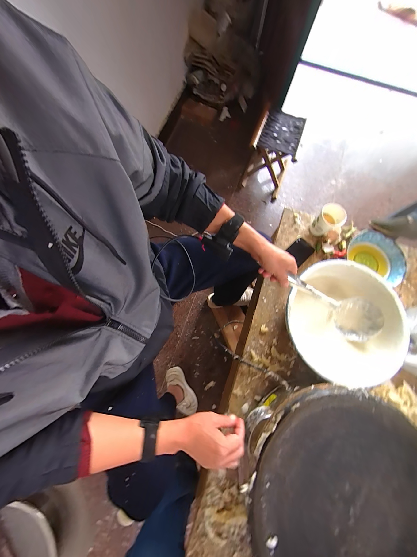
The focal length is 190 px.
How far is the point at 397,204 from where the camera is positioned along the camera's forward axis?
1.327 metres

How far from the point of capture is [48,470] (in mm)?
246

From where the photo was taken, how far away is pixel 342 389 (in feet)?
1.275

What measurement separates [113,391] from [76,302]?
324 mm

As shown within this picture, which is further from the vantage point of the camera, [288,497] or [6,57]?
[288,497]

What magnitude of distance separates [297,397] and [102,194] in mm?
476

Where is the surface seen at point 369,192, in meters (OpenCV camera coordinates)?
(1.187, -0.635, 1.398)

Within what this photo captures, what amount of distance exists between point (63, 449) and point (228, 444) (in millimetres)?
243

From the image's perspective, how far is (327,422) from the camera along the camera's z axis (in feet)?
1.181

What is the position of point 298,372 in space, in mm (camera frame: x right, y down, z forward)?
(243, 254, 514)

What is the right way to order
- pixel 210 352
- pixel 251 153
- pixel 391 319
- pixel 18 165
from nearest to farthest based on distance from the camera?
pixel 18 165
pixel 391 319
pixel 210 352
pixel 251 153

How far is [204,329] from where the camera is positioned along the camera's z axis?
990 millimetres

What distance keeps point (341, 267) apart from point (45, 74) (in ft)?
1.984

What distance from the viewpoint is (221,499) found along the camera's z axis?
44.1 cm

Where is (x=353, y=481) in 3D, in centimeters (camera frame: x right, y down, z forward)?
(25.8, 35.8, 33.7)

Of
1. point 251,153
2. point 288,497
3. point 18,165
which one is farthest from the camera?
point 251,153

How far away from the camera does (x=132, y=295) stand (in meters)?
0.289

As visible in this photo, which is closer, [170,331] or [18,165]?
[18,165]

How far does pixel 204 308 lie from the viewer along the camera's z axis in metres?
1.028

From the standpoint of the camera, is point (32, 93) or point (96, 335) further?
point (96, 335)

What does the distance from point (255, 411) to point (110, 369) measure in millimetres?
319

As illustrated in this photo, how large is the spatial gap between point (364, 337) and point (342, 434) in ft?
0.814

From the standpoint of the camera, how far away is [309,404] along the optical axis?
372mm
